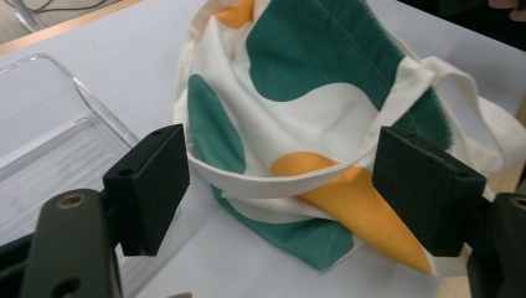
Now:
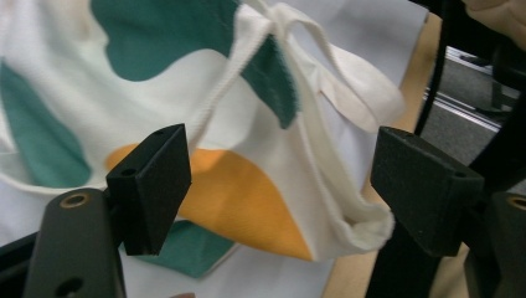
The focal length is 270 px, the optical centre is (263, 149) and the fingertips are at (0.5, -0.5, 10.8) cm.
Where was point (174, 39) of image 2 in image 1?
[313, 71]
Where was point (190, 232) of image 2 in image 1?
[322, 230]
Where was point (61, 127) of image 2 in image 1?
[234, 131]
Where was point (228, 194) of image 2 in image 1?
[369, 203]
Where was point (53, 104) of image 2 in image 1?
[236, 114]
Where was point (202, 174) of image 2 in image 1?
[347, 183]
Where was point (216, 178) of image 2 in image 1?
[358, 188]
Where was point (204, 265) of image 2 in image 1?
[329, 260]
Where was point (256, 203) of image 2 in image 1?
[387, 214]
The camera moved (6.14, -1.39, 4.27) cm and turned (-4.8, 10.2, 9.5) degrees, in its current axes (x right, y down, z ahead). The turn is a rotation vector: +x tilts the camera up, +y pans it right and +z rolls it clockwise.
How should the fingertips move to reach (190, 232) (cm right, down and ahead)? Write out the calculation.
Same point in image 1: (322, 230)
Lens distortion: small
Corrected for the turn = (322, 230) rotated by (4.8, -10.2, -9.5) degrees = (283, 198)
Shift in x = 283 - 190 = 93 px
Pixels from centre = 283 - 263 = 20 px
Depth = (focal length * move right - pixels from centre * move ahead) / shift = (270 * 6.14 - 20 * 4.27) / 93 = (1657.8 - 85.4) / 93 = 1572.4 / 93 = 16.9 cm
Right of the camera = (x - centre x) * depth / focal length = (190 - 263) * 16.9 / 270 = -4.6 cm
Down from the camera = (y - centre y) * depth / focal length = (232 - 149) * 16.9 / 270 = 5.2 cm
Offset = (right, down, depth) - fingertips = (-4.6, 5.2, 16.9) - (0.5, -0.5, 10.8) = (-5.1, 5.7, 6.1) cm
If I closed now, would that point be between the fingertips? no
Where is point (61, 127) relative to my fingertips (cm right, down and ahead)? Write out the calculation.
Same point in image 1: (234, 131)
Lens distortion: small
Corrected for the turn = (234, 131) rotated by (4.8, -10.2, -9.5) degrees = (179, 116)
Shift in x = 179 - 61 = 118 px
Pixels from centre = 179 - 263 = -84 px
Depth = (focal length * move right - pixels from centre * move ahead) / shift = (270 * 6.14 - (-84) * 4.27) / 118 = (1657.8 - (-358.68)) / 118 = 2016.48 / 118 = 17.1 cm
Right of the camera = (x - centre x) * depth / focal length = (61 - 263) * 17.1 / 270 = -12.8 cm
Down from the camera = (y - centre y) * depth / focal length = (127 - 149) * 17.1 / 270 = -1.4 cm
Offset = (right, down, depth) - fingertips = (-12.8, -1.4, 17.1) - (0.5, -0.5, 10.8) = (-13.3, -0.9, 6.3) cm
If I closed now, would that point be between the fingertips? no
